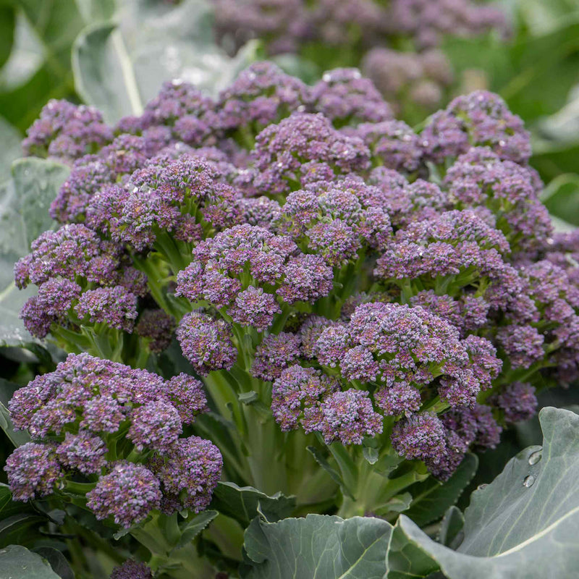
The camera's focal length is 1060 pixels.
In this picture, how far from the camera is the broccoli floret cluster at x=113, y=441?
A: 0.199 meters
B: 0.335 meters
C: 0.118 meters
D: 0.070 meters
B
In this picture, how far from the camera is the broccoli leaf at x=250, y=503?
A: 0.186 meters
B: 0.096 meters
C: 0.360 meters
C
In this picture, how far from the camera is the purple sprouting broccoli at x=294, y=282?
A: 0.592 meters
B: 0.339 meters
B
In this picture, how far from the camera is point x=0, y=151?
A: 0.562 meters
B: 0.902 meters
A
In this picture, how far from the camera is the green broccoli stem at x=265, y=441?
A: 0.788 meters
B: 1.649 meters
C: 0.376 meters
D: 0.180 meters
C
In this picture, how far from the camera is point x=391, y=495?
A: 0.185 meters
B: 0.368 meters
B
